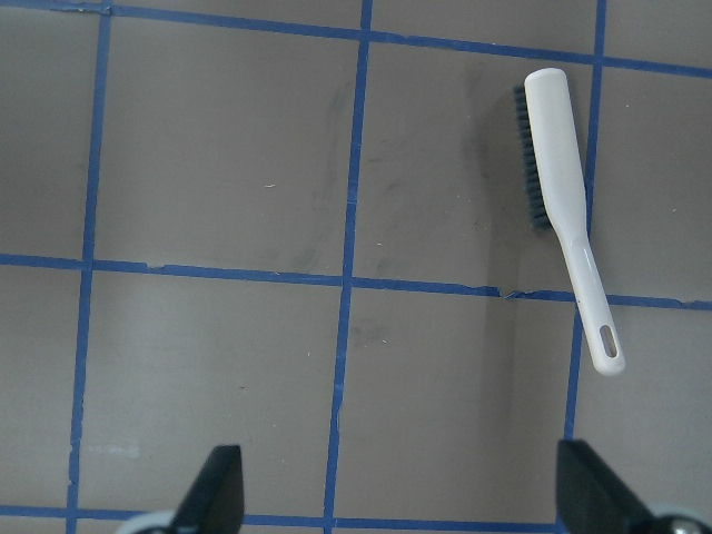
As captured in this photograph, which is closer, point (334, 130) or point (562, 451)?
point (562, 451)

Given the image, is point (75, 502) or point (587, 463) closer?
point (587, 463)

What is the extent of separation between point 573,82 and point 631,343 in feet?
0.88

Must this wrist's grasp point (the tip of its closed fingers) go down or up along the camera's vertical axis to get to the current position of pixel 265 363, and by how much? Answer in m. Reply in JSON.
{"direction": "down", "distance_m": 0.033}

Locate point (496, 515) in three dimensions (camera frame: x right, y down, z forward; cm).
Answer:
(14.0, 24.9, 51.9)

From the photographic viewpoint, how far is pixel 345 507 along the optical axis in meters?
0.51

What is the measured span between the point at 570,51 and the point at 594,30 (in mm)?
33

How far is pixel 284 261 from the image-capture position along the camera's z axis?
0.50m

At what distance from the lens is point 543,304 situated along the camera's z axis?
0.52m

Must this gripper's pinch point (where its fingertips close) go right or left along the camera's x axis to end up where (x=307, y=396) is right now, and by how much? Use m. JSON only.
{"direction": "left", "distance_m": 0.060}

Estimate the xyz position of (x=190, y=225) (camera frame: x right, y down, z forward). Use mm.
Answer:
(-157, -41, 488)

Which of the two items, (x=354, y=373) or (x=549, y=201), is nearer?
(x=549, y=201)

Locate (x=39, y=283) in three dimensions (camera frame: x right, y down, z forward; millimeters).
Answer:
(-296, 13, 479)

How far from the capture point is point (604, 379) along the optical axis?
52.4 cm

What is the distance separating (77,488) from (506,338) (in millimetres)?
437

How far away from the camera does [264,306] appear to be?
495mm

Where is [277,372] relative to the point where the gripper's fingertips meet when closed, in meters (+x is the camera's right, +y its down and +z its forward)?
(-0.089, 0.042, 0.338)

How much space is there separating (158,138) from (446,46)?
28.9 centimetres

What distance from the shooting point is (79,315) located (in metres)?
0.48

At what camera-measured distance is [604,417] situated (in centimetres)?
52.5

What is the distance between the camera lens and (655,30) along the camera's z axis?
0.52 metres

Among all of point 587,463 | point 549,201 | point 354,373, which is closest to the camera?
point 587,463

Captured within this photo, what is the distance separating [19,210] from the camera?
0.48 metres

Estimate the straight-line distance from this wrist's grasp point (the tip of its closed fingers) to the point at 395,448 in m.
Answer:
0.37

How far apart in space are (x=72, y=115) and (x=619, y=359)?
20.91 inches

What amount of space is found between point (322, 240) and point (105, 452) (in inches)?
11.30

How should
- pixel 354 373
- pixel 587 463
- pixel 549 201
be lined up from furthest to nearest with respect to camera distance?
pixel 354 373 > pixel 549 201 > pixel 587 463
